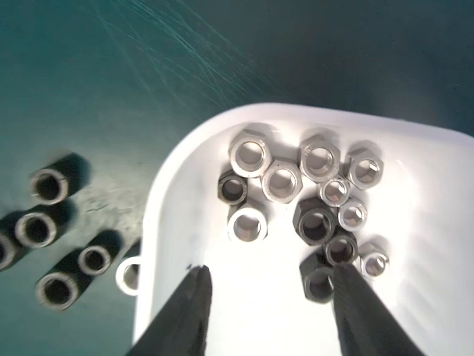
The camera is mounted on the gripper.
After spinning the image a full circle, would the darker nut located at (316,224) lie right or left of centre? Right
Shifting my gaze from the dark nut located at (232,185) to the darker nut located at (316,224) in this shot, do my eyes move left or right? Right
